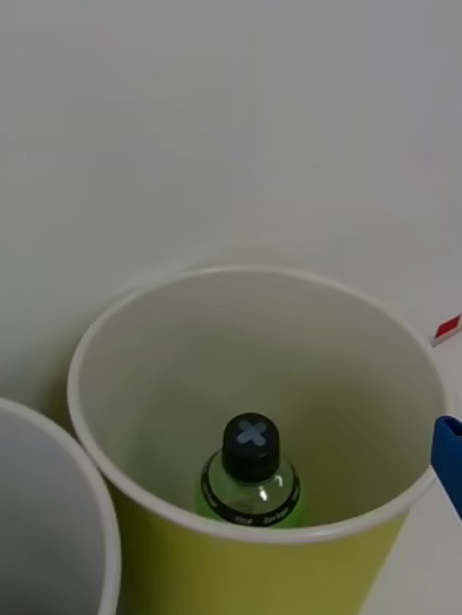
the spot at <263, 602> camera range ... 0.324 m.
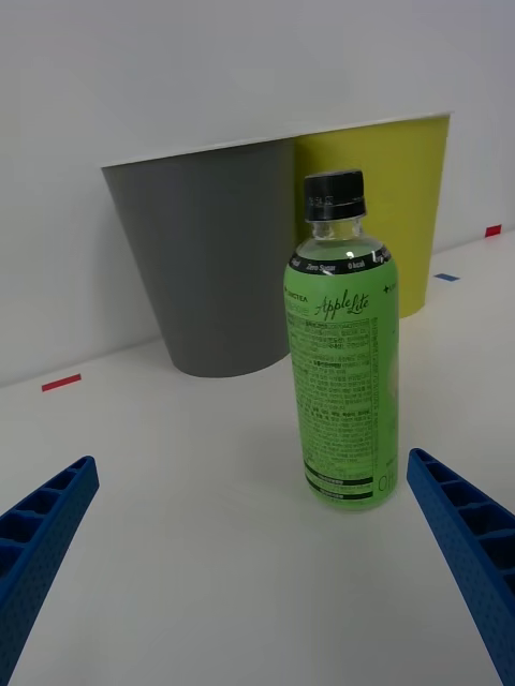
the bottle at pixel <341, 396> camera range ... 0.234 m.
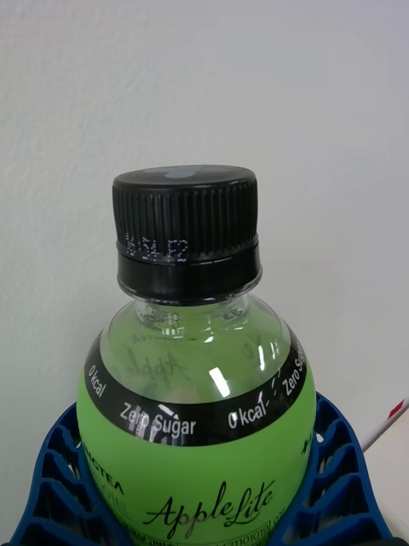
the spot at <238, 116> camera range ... 0.180 m.
